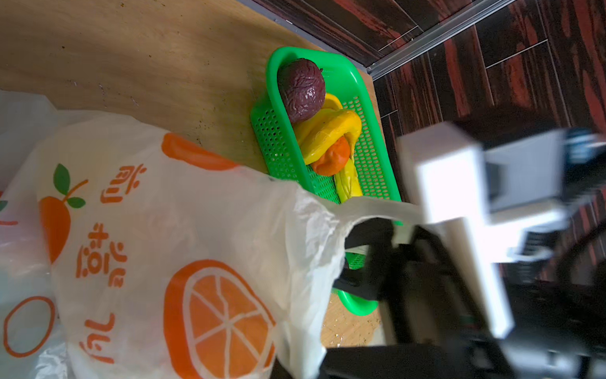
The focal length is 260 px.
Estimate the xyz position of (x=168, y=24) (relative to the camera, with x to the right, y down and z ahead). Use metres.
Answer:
(-0.178, -0.202, 0.354)

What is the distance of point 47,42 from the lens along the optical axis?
255 millimetres

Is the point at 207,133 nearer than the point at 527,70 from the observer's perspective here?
Yes

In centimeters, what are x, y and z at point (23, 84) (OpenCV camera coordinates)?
(-25.1, -8.7, 23.5)

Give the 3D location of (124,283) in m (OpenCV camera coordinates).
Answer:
(-0.082, 0.040, 0.117)

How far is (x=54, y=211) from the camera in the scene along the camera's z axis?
0.476ft

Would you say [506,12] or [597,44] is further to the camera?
[506,12]

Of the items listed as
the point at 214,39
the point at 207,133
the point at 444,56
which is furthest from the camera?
the point at 444,56

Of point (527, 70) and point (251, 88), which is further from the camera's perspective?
point (527, 70)

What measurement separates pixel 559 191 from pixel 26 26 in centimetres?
40.5

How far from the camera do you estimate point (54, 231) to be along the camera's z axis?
14.2 cm

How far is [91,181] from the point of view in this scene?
144 mm

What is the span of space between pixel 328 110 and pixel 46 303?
390mm

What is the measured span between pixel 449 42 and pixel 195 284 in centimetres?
83.5

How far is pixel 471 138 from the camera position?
96mm

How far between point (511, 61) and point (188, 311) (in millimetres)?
804

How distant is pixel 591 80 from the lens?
21.49 inches

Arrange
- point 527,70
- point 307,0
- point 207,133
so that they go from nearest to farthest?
1. point 207,133
2. point 307,0
3. point 527,70

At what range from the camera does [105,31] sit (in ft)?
0.969

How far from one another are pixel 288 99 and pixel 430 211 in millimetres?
283

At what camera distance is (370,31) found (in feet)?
2.208

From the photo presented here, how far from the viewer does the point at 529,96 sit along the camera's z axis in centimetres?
60.7

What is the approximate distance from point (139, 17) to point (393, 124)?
676 mm
